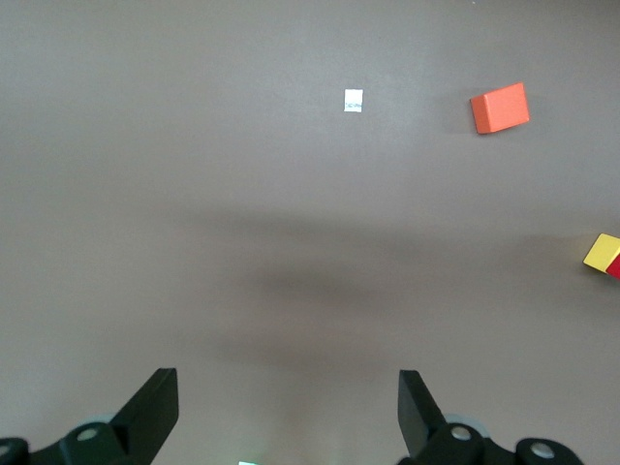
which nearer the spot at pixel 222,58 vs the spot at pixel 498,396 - The spot at pixel 222,58
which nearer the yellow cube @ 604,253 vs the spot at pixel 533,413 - The yellow cube @ 604,253
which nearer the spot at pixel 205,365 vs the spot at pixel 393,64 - The spot at pixel 393,64
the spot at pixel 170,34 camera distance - 0.517 m
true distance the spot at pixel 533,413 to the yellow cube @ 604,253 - 0.290 m
